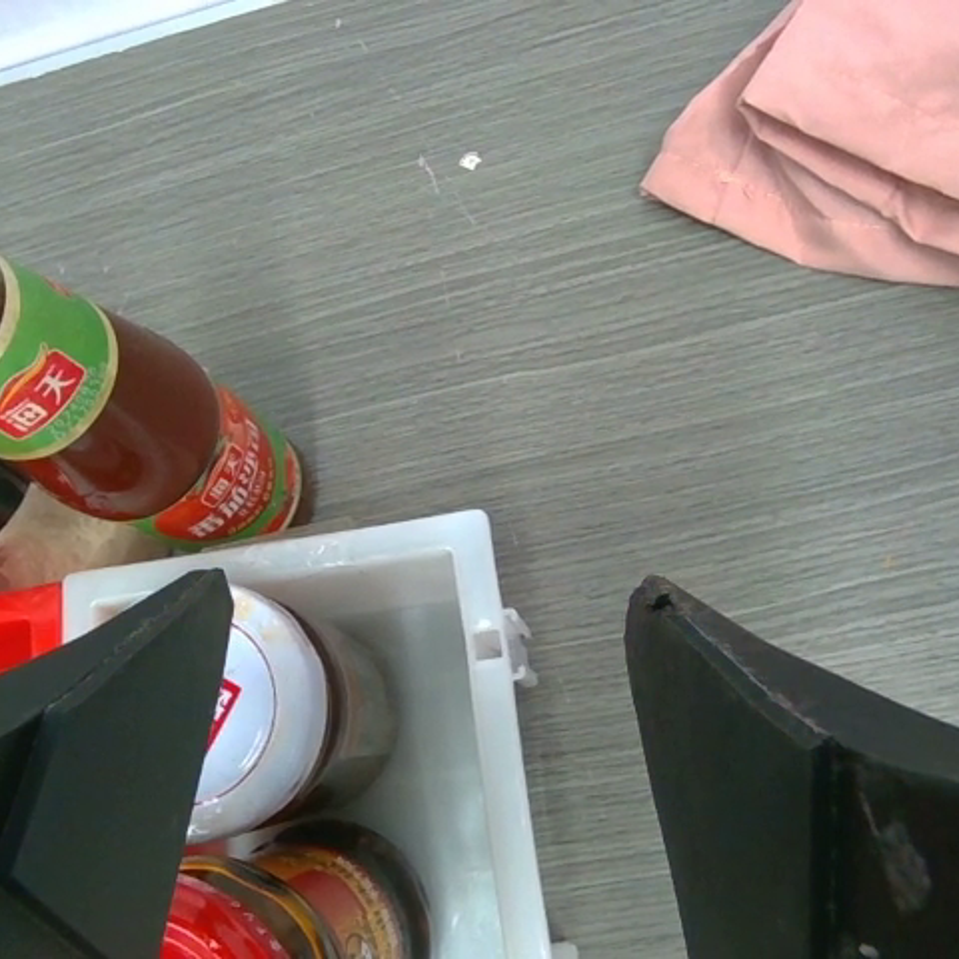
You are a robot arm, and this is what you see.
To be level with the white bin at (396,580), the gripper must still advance 50 mm.
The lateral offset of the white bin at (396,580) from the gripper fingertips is 8 mm left.
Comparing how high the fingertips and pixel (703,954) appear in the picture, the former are higher.
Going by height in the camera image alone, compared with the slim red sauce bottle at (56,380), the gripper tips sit lower.
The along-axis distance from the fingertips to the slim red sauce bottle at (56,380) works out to 54 mm.
